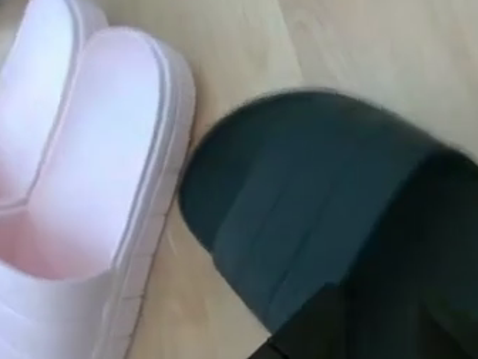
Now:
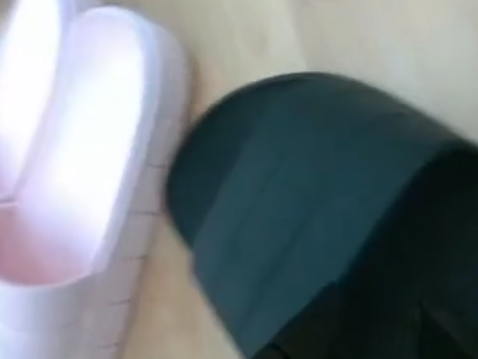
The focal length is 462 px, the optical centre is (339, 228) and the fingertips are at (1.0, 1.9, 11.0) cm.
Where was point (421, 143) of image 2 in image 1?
[410, 149]
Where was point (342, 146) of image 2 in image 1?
[346, 151]
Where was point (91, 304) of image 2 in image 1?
[109, 298]
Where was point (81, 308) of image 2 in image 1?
[99, 301]
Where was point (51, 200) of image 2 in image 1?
[65, 204]
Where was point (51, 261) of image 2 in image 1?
[68, 259]
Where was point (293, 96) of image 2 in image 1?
[301, 110]
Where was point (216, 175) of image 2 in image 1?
[232, 180]
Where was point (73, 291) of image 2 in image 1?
[92, 286]
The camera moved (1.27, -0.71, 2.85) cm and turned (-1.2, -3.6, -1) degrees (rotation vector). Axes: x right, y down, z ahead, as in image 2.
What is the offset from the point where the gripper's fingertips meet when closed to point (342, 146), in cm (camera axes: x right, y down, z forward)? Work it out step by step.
In image 1: (346, 151)
Lens distortion: small
With the camera's turn undone = (346, 151) rotated by (1.2, 3.6, 1) degrees = (377, 141)
Shift in x = 377 - 342 = 35 px
Pixels from centre = 377 - 339 = 38 px
Depth = (focal length * move right - pixels from centre * move ahead) / shift = (462 * 1.27 - 38 * 2.85) / 35 = (586.74 - 108.3) / 35 = 478.44 / 35 = 13.7 cm
Right of the camera = (x - centre x) * depth / focal length = (342 - 339) * 13.7 / 462 = 0.1 cm
Down from the camera = (y - centre y) * depth / focal length = (146 - 228) * 13.7 / 462 = -2.4 cm
From the fingertips = (right, down, depth) - fingertips = (0.1, -2.4, 13.7) - (1.0, 1.9, 11.0) = (-0.9, -4.3, 2.7) cm
Would the fingertips close on that exact spot? no
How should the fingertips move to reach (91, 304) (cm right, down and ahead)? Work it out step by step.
In image 1: (109, 298)
Lens distortion: small
With the camera's turn undone = (109, 298) rotated by (1.2, 3.6, 1) degrees = (144, 283)
Shift in x = 144 - 91 = 53 px
Pixels from centre = 144 - 339 = -195 px
Depth = (focal length * move right - pixels from centre * move ahead) / shift = (462 * 1.27 - (-195) * 2.85) / 53 = (586.74 - (-555.75)) / 53 = 1142.49 / 53 = 21.6 cm
Right of the camera = (x - centre x) * depth / focal length = (91 - 339) * 21.6 / 462 = -11.6 cm
Down from the camera = (y - centre y) * depth / focal length = (304 - 228) * 21.6 / 462 = 3.6 cm
From the fingertips = (right, down, depth) - fingertips = (-11.6, 3.6, 21.6) - (1.0, 1.9, 11.0) = (-12.6, 1.7, 10.6) cm
Would the fingertips close on that exact spot? no
